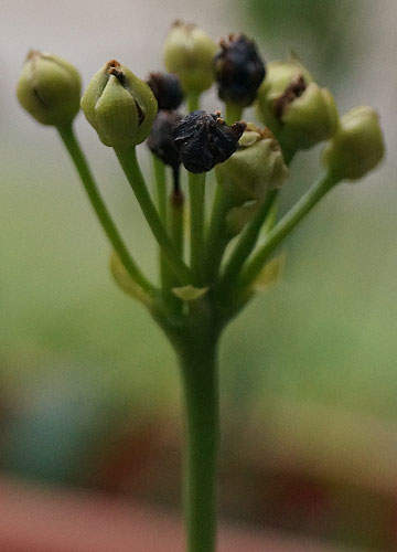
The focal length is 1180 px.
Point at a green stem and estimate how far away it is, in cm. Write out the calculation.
Pixel: (102, 207)
Opposite edges: (62, 127), (146, 290)
Size in the image = √((146 − 62)² + (290 − 127)²) = 183 px
Real size ≈ 1.5 cm
Distance = focal length × real size ÷ size in the image = 1180 × 1.5 ÷ 183 = 9.7 cm
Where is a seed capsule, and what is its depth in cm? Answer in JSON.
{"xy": [119, 106], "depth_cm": 8.5}
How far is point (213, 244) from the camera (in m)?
0.093
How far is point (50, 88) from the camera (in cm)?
9.4
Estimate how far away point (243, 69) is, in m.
0.092
